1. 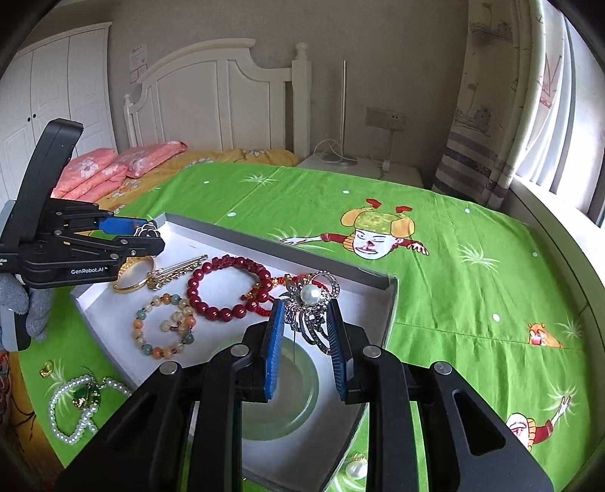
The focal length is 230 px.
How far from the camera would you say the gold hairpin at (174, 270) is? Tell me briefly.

Somewhere near 21.9 centimeters.

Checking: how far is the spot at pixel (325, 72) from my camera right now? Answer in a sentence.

It's about 83.0 centimeters away.

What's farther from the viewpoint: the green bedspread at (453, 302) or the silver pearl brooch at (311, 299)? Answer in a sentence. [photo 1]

The green bedspread is the farther one.

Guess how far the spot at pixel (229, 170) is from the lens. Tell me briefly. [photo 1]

Depth: 46.9 centimeters.

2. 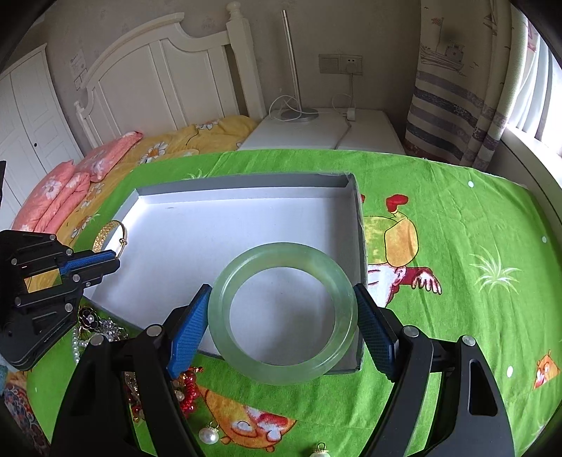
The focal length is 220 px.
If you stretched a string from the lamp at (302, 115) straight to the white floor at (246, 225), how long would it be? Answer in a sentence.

It comes to 70.4 centimeters.

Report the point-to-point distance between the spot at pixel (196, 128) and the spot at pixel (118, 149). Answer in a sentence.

The distance is about 58.0 centimeters.

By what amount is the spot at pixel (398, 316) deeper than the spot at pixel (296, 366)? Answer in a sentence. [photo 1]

My estimate is 4.8 centimeters.

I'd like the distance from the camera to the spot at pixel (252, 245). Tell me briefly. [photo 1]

Approximately 23.1 centimeters.

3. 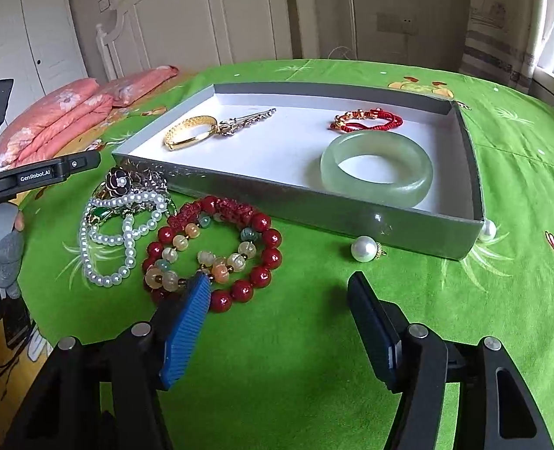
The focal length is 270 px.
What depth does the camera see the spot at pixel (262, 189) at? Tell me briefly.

Approximately 15.2 centimeters.

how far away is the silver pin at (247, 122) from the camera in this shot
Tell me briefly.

Estimated at 25.7 centimeters.

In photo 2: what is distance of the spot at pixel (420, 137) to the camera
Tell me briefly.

51.4 centimeters.

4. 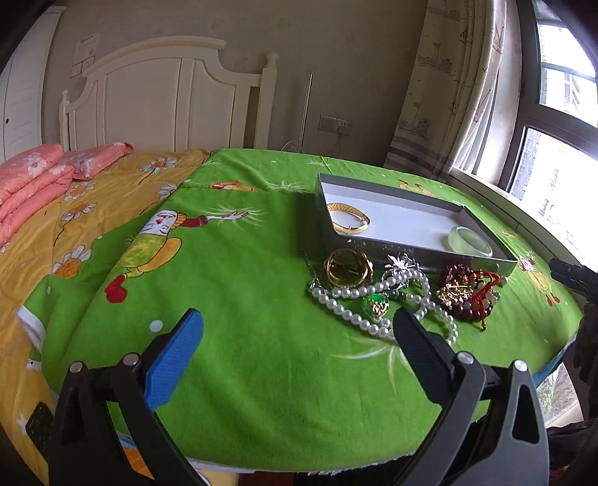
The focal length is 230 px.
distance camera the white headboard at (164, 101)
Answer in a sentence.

It's about 91.1 centimeters away.

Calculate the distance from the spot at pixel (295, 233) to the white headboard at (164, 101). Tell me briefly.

Somewhere around 124.5 centimeters.

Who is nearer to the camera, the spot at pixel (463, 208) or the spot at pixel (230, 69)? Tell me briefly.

the spot at pixel (463, 208)

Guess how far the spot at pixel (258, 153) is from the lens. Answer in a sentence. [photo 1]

I'd estimate 102.1 centimeters.

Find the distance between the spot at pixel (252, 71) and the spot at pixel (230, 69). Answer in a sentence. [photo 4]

The distance is about 11.7 centimeters.

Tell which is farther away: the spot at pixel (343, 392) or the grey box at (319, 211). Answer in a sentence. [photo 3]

My answer is the grey box at (319, 211).

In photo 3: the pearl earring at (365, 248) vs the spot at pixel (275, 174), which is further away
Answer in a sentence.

That's the spot at pixel (275, 174).

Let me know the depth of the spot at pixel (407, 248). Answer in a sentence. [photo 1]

The spot at pixel (407, 248) sits about 25.8 centimeters away.

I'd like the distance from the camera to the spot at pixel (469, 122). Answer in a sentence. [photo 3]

The depth is 23.1 centimeters.

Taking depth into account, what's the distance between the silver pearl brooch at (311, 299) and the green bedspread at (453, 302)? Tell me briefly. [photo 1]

roughly 15.9 centimeters

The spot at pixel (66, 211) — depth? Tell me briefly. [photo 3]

Roughly 22.0 centimeters from the viewpoint.

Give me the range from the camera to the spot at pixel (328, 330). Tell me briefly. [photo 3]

About 11.4 centimeters.

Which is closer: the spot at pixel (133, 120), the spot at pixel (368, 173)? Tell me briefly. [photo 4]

Should be the spot at pixel (368, 173).

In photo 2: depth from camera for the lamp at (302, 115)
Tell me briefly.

Roughly 74.9 centimeters from the viewpoint.

